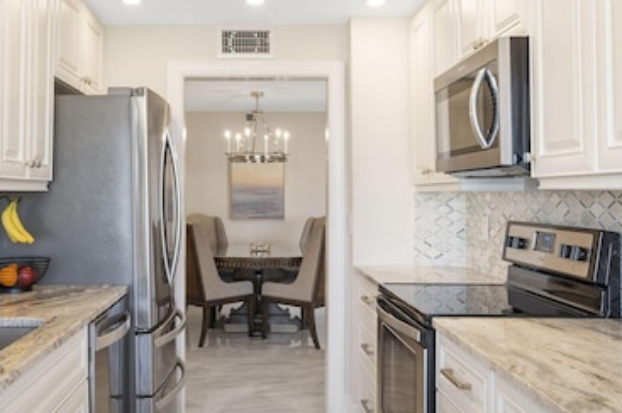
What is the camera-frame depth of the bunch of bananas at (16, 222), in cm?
259.6
